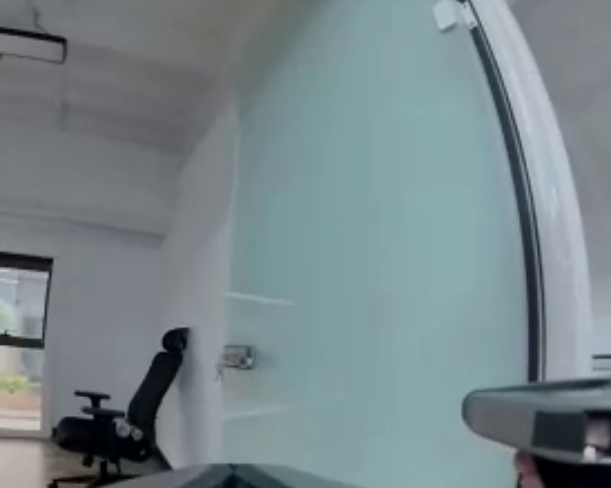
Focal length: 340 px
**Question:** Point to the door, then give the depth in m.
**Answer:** (369,281), 0.74 metres

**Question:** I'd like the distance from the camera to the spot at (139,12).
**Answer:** Around 2.14 metres.

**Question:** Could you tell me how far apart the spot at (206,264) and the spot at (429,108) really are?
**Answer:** About 1.62 metres.

